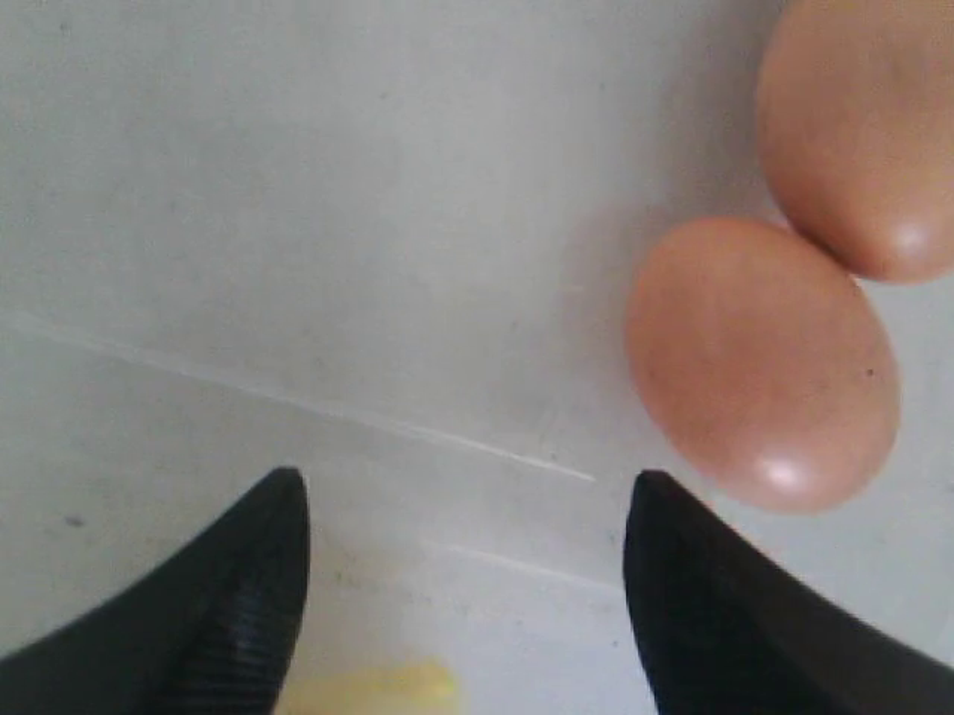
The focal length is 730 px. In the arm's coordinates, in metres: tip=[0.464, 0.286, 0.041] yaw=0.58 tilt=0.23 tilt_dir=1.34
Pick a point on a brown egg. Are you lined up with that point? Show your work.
Brown egg: at (763, 361)
Where the gripper would land: (441, 445)
Offset right in the picture ≈ 0.042 m
Offset up in the picture ≈ 0.030 m
Picture right, in the arm's axes = (cos(yaw), sin(yaw)) = (cos(0.58), sin(0.58)) = (0.836, 0.548)
Picture up, in the arm's axes = (-sin(yaw), cos(yaw)) = (-0.548, 0.836)
Move = offset right × picture right + offset up × picture up = 0.042 × (0.836, 0.548) + 0.030 × (-0.548, 0.836) = (0.019, 0.048) m
Goal = tip + move = (0.464, 0.286) + (0.019, 0.048) = (0.483, 0.334) m
Distance to move = √(0.019² + 0.048²) = 0.052 m
Lined up (within 0.02 m)? 0.052 ≥ 0.02, so no
